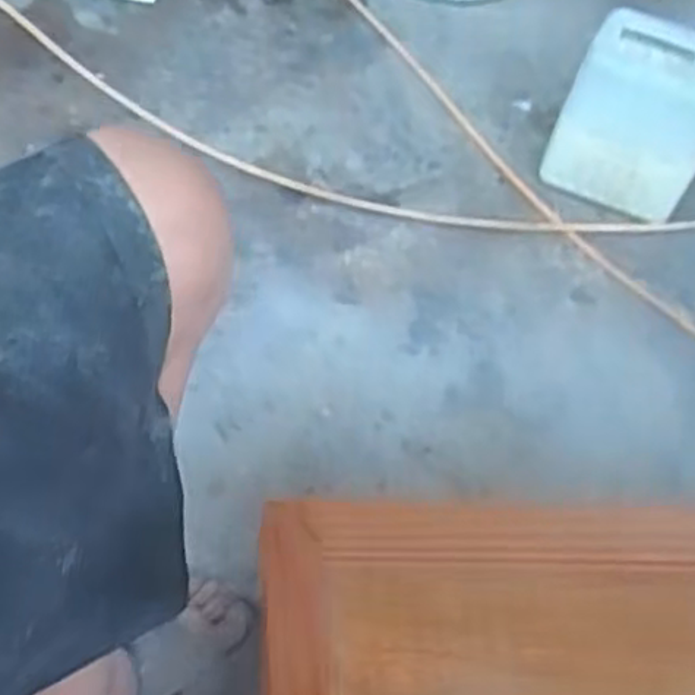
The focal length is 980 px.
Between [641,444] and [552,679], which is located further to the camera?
[641,444]

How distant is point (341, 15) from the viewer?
1307 mm

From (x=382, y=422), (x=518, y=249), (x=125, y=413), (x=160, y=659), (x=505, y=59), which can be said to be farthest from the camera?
(x=505, y=59)

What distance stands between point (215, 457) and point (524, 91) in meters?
0.652

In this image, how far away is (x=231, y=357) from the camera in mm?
995

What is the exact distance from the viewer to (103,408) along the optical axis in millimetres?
415

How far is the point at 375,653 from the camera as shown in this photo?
60.4cm

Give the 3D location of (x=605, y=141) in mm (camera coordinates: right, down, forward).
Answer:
(278, -226, 1097)

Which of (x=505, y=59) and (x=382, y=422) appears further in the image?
(x=505, y=59)

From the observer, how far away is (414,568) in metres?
0.643

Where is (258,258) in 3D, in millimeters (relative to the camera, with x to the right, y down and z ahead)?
(-99, -98, 1062)

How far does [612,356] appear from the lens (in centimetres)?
105.0

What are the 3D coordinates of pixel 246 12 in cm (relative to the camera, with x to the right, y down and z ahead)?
(-13.7, -45.2, 130.0)

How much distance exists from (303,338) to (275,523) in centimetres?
40.5

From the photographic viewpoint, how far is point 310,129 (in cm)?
117.5

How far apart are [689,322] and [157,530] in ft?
2.577

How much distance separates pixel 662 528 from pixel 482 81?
29.88 inches

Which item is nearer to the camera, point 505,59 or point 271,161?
point 271,161

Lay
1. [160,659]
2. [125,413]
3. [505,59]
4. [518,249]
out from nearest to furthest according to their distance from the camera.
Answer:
1. [125,413]
2. [160,659]
3. [518,249]
4. [505,59]

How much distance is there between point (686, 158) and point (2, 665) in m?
0.912

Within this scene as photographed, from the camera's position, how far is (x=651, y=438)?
3.293 feet

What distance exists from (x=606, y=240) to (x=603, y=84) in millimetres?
174

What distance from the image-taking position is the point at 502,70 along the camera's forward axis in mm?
1278
